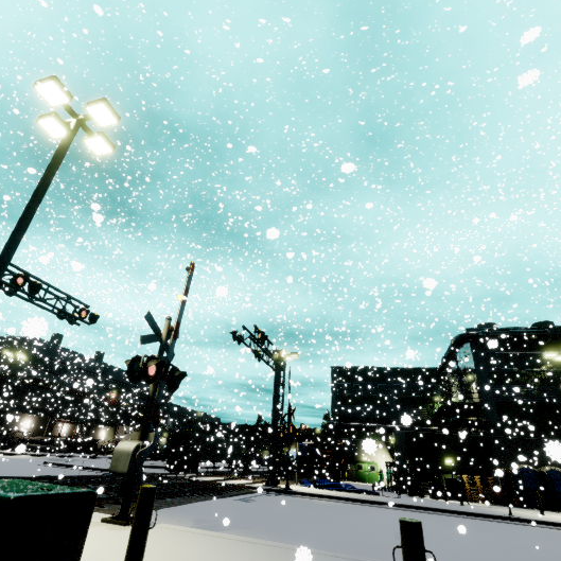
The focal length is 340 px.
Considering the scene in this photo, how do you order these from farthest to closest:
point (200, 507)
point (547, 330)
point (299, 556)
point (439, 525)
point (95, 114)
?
point (547, 330), point (439, 525), point (200, 507), point (95, 114), point (299, 556)

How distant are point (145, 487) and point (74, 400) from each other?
64009 millimetres

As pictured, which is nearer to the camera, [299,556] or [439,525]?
[299,556]

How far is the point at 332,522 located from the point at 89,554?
1015 centimetres

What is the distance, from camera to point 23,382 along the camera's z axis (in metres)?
48.2

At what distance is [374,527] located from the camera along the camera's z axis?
506 inches

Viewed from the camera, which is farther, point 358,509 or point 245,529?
point 358,509

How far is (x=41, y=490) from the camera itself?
13.1 ft

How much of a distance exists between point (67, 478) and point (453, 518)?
19.7 metres

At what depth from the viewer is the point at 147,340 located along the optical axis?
9.53 metres

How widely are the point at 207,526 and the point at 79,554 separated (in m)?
6.99

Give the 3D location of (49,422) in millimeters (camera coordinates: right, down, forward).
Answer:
(-35796, 21901, 51537)

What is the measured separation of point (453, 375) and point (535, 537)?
33.3 meters

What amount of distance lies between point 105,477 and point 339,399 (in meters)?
37.7

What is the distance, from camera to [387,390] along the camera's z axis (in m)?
50.1

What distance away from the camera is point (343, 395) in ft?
169

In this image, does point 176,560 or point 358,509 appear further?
point 358,509

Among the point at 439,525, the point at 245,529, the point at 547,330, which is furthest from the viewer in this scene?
the point at 547,330

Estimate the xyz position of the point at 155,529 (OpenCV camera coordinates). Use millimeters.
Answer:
(-2837, 5604, 7713)

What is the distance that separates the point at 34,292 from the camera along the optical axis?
16.3 metres

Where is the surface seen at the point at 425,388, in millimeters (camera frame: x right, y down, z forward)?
(20314, 15150, 49343)

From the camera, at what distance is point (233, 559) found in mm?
6113

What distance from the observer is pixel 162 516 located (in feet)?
35.5
